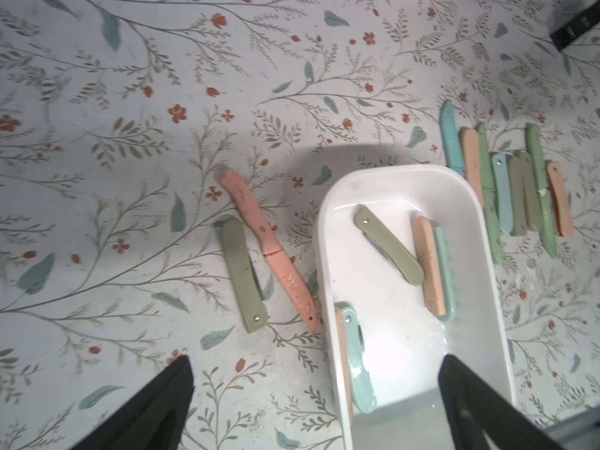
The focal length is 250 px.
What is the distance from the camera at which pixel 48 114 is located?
0.23 metres

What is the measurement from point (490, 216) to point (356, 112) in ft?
0.67

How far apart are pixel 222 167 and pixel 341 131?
13.4cm

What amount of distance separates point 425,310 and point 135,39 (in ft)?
1.28

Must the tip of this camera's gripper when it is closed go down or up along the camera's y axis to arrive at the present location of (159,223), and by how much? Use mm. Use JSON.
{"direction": "up", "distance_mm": 52}

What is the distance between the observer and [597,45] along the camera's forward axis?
1.278 ft

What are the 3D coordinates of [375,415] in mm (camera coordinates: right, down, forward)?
(77, 179, 249)

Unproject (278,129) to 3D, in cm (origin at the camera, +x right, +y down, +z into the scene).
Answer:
(-2.1, -9.4, 26.8)

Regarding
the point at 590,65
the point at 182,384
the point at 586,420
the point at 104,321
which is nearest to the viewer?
the point at 182,384

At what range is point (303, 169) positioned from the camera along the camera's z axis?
269 mm

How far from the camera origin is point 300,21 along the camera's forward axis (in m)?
0.29

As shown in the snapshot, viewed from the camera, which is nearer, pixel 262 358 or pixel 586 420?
pixel 262 358

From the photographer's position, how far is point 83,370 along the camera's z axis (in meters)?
0.21

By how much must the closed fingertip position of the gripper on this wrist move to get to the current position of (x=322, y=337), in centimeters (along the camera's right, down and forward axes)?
(1.8, 5.6, 15.7)

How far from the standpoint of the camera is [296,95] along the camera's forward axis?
27.6cm

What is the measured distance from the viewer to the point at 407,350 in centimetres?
26.5

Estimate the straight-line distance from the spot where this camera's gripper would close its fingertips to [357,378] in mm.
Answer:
180

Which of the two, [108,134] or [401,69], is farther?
[401,69]

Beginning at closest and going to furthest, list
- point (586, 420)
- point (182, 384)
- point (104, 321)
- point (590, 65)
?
point (182, 384)
point (104, 321)
point (586, 420)
point (590, 65)

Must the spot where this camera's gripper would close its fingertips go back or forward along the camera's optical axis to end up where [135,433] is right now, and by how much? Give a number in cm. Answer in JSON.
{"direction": "back", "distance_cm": 2.7}

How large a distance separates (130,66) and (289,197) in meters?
0.19

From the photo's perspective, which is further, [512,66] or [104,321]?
[512,66]

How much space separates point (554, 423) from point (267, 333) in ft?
1.23

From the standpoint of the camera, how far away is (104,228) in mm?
228

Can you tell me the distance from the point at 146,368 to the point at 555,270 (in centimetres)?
49.2

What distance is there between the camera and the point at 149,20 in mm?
253

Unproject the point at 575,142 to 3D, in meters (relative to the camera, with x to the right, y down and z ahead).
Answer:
(0.420, -0.118, 0.356)
